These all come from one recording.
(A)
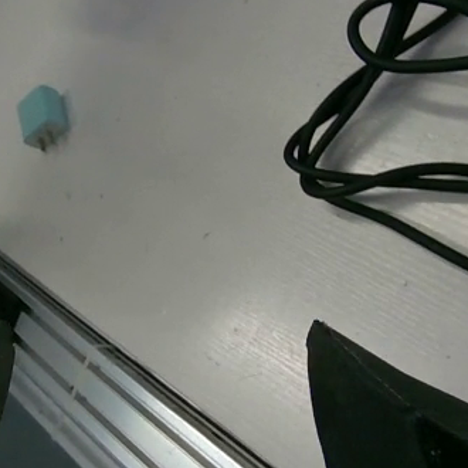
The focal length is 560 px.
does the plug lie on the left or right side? left
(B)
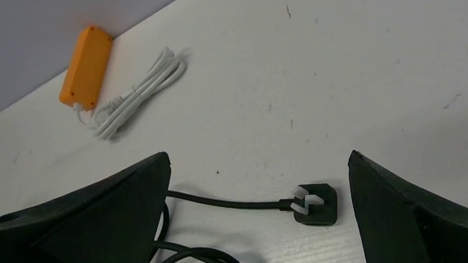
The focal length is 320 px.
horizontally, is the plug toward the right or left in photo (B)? right
